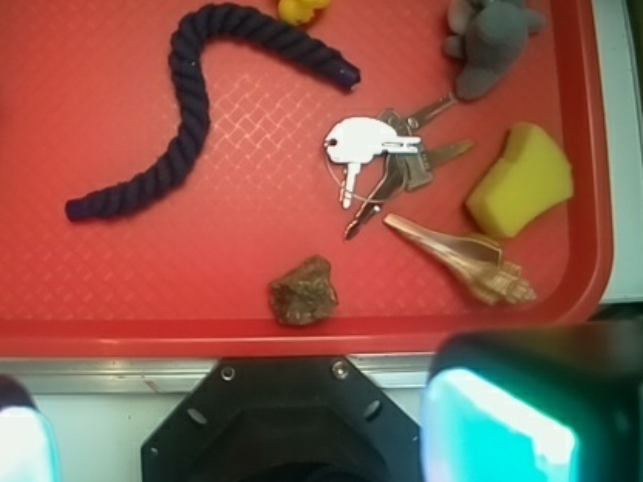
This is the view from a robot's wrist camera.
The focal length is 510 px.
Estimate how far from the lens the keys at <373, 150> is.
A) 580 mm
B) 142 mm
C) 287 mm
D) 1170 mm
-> C
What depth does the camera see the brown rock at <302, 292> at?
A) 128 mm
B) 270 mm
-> B
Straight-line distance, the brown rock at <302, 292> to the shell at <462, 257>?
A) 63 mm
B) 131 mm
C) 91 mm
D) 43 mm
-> C
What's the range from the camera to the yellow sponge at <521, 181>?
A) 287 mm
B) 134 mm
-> A
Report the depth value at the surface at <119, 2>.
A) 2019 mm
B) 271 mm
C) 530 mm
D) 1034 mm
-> B
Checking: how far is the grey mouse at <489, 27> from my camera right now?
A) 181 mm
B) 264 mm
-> B
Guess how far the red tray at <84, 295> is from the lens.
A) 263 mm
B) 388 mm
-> A
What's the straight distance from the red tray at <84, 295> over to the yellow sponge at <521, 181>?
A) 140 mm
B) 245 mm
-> B
